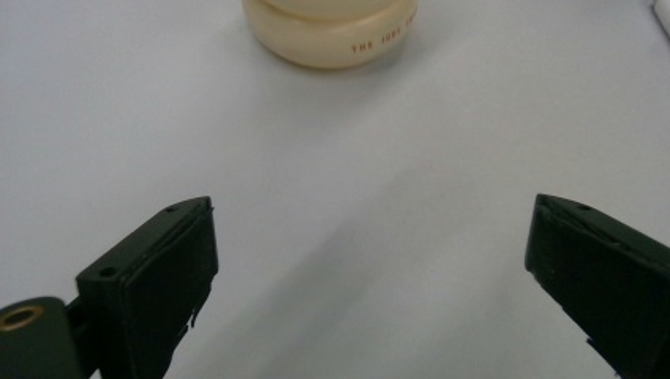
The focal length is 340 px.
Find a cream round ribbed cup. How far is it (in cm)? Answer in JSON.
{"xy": [324, 33], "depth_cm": 17.0}
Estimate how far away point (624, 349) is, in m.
0.066
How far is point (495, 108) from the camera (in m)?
0.190
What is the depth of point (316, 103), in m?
0.189
